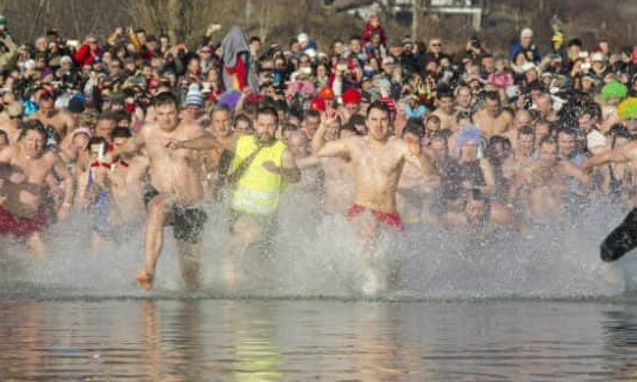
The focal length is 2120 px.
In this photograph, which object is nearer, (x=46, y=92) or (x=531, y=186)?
(x=531, y=186)

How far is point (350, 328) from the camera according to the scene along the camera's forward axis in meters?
12.7

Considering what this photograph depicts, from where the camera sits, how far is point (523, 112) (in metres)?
19.9

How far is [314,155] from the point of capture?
16.0 meters

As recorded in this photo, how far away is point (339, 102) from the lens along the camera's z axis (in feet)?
73.7

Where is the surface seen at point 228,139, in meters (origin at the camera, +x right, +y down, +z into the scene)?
(-0.72, -0.41, 16.94)

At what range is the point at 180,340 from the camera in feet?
38.7

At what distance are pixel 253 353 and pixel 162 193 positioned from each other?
5324 millimetres

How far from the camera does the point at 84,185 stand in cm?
1834

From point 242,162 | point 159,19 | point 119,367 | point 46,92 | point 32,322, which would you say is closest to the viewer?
point 119,367

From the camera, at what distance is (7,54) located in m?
29.2

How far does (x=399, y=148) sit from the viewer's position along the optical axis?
15739 millimetres

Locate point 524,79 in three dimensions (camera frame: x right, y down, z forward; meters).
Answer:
(2.31, -1.25, 23.81)

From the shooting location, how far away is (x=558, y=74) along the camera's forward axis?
79.7ft

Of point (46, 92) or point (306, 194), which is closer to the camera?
point (306, 194)

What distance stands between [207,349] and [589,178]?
25.6 feet

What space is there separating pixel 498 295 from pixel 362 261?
109cm

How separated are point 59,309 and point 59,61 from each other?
1234cm

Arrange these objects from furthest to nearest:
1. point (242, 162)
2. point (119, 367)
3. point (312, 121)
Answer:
1. point (312, 121)
2. point (242, 162)
3. point (119, 367)

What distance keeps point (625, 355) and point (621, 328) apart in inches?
69.9

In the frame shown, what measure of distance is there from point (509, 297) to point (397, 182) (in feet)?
4.78

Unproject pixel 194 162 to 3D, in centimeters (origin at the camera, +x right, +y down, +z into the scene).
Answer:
(-96, -22, 1633)

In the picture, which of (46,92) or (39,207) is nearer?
(39,207)
